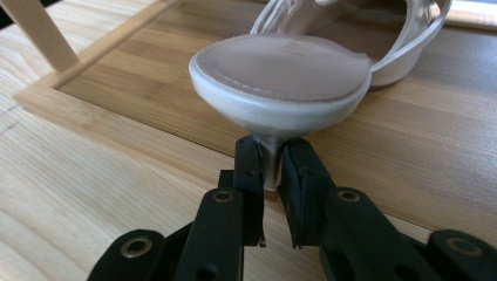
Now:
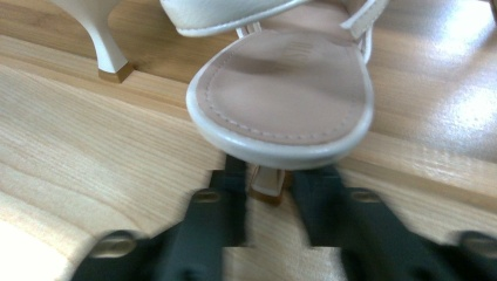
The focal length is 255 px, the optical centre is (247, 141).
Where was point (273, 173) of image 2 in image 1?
on the gripper
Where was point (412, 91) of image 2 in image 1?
out of view
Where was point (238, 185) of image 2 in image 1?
on the gripper
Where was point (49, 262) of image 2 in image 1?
out of view
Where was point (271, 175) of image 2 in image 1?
moved
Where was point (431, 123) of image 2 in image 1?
out of view
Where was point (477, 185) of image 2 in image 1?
out of view
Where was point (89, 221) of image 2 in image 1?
out of view
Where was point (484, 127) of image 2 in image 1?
out of view
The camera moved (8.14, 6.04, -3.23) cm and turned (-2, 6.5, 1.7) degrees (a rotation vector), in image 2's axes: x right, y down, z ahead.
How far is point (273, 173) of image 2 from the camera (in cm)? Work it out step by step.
Same point in image 1: it moves with the camera, so can't triangulate
Estimated depth ≈ 9.2 cm
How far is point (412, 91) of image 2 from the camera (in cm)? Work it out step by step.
Same point in image 1: out of view, so can't triangulate
Estimated depth ≈ 14.9 cm
